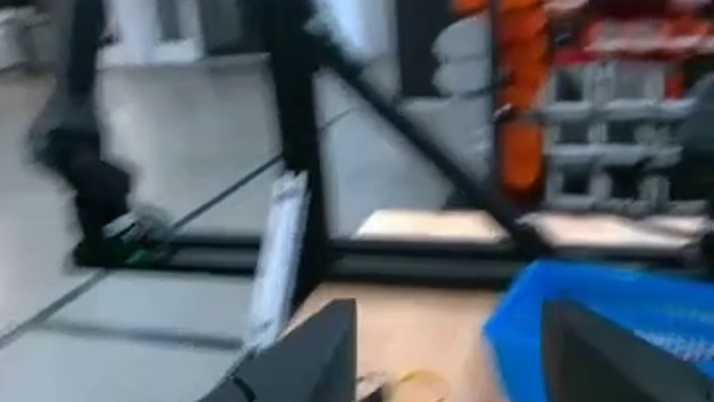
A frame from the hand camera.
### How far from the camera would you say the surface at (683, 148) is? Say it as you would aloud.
Nineteen inches

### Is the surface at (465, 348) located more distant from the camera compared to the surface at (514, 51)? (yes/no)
No

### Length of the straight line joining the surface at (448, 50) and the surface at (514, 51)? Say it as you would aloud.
Thirteen inches

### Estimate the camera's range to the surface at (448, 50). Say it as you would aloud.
One hundred two inches

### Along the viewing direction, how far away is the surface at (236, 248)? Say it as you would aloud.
Twenty-six inches

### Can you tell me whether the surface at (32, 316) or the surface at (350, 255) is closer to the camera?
The surface at (350, 255)

